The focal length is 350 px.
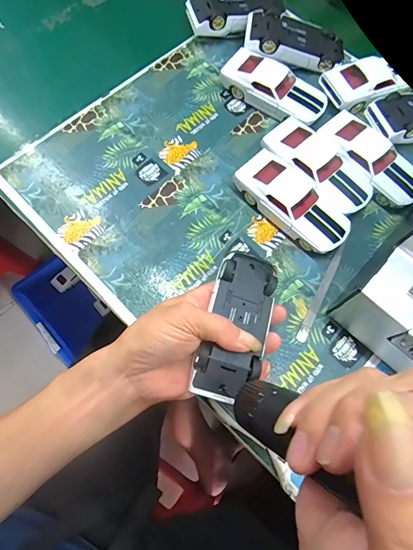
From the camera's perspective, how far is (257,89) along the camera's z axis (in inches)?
16.32

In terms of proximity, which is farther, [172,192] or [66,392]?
[172,192]

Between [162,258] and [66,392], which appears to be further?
[162,258]

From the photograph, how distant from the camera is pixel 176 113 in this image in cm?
43.0

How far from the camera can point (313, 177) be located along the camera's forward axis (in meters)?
0.371

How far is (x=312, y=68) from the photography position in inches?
17.50

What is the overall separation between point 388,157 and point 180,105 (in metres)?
0.248

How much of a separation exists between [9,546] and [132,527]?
0.126 meters

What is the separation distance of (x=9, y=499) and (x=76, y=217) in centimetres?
25.9

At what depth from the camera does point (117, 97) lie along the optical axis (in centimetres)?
43.6

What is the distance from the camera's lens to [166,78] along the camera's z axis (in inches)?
17.76

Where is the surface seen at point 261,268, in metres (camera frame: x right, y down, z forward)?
(0.050, -0.006, 0.319)

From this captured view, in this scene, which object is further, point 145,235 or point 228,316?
point 145,235

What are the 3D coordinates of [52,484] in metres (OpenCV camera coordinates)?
(-0.186, 0.252, 0.426)

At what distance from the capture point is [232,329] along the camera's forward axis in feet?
0.904

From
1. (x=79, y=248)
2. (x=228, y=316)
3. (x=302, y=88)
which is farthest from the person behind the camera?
(x=302, y=88)

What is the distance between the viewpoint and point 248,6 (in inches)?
17.67

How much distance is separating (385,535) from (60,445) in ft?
0.818

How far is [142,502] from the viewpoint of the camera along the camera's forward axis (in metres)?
0.451

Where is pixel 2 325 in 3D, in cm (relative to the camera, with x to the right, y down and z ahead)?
(-63.0, 15.7, 109.4)

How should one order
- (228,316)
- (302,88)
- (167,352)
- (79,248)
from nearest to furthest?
1. (167,352)
2. (228,316)
3. (79,248)
4. (302,88)

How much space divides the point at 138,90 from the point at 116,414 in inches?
14.91

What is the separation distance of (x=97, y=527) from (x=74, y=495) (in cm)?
4.8
